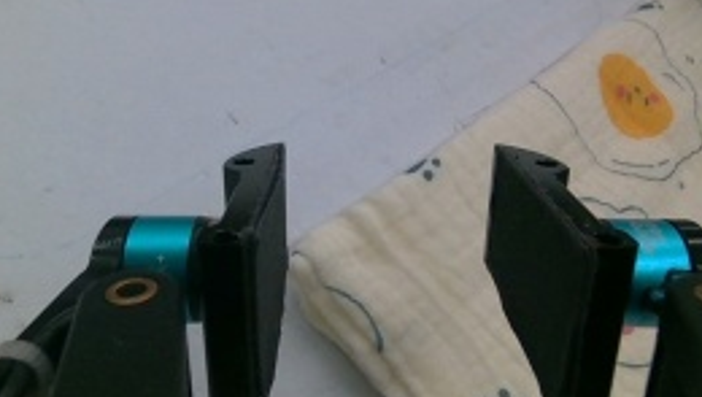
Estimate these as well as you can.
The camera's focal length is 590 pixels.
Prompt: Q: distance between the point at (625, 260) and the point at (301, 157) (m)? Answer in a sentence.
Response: The point at (301, 157) lies at a distance from the point at (625, 260) of about 0.127 m.

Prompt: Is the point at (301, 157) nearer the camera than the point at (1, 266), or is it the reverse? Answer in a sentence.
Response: In the comparison between the point at (301, 157) and the point at (1, 266), the closer to the camera is the point at (1, 266).

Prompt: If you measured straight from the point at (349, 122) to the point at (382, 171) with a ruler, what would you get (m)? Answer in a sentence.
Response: The straight-line distance between the point at (349, 122) and the point at (382, 171) is 0.022 m.

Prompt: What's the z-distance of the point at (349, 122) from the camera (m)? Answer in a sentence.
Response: The point at (349, 122) lies at roughly 0.202 m from the camera.

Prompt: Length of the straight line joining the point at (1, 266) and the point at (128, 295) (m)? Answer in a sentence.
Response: The distance of the point at (1, 266) from the point at (128, 295) is about 0.103 m.

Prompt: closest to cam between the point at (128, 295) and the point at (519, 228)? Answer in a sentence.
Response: For the point at (128, 295) versus the point at (519, 228), closer to the camera is the point at (128, 295).

